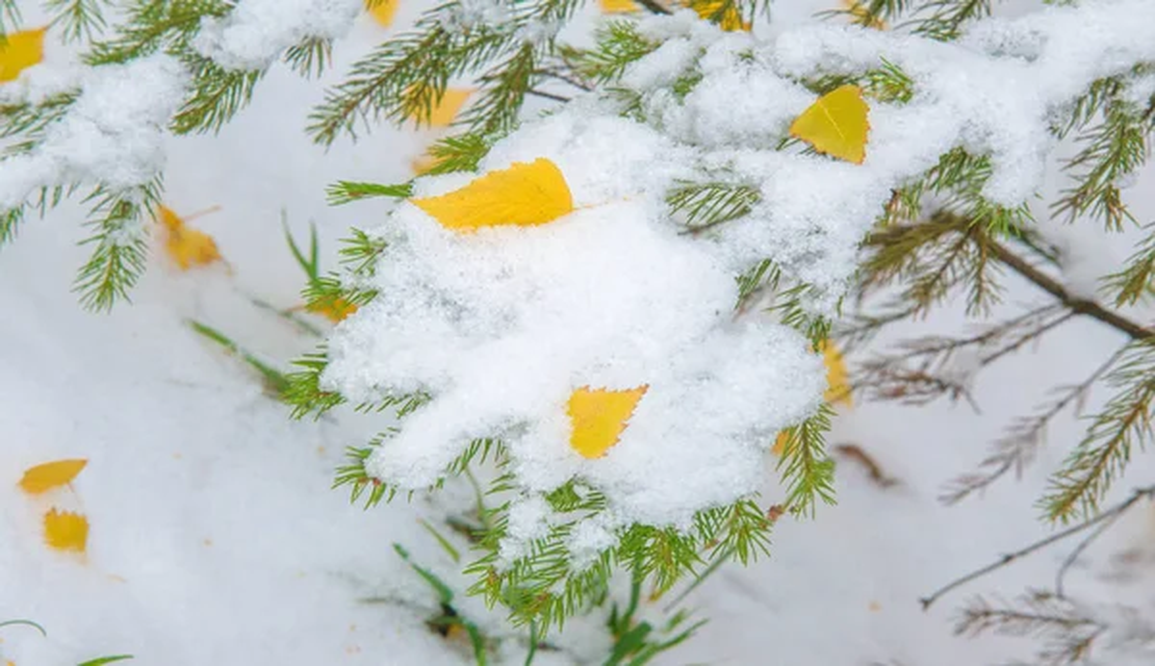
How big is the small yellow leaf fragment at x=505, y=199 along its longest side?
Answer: I make the small yellow leaf fragment at x=505, y=199 about 4.7 centimeters.
